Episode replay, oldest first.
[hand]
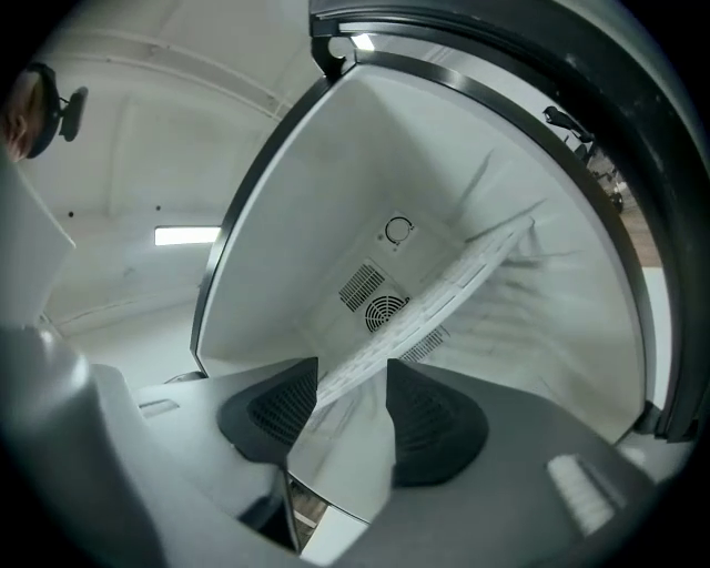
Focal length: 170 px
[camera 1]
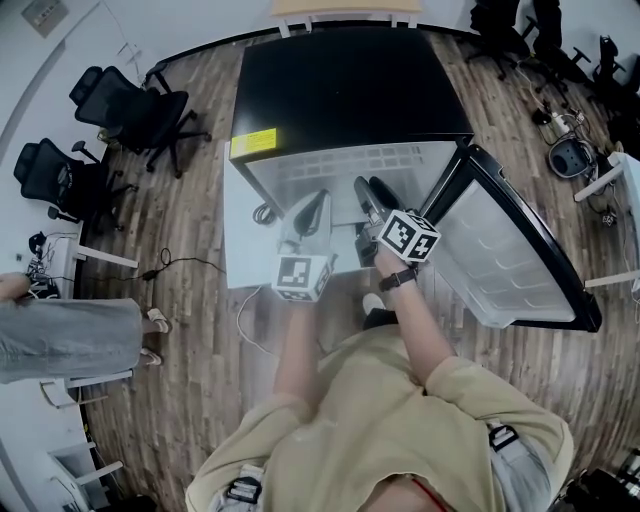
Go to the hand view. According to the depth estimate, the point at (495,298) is 221 mm from the camera.
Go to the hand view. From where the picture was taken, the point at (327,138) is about 106 mm away.
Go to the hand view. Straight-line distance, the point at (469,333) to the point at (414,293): 119 mm.
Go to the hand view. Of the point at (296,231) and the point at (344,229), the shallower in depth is the point at (296,231).
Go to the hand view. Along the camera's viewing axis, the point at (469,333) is 242 mm out.
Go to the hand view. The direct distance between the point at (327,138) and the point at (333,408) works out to 395 mm.
